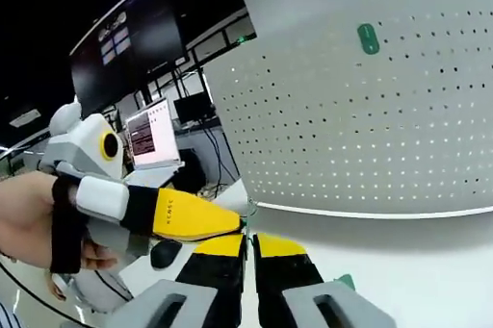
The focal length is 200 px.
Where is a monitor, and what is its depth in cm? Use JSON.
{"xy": [193, 108], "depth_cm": 284.2}
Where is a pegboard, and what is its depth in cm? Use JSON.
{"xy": [332, 152], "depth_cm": 33.3}
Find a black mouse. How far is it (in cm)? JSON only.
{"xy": [165, 250], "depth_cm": 38.9}
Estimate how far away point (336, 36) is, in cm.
25.2
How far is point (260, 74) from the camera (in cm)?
36.1
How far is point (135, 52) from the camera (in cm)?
54.3
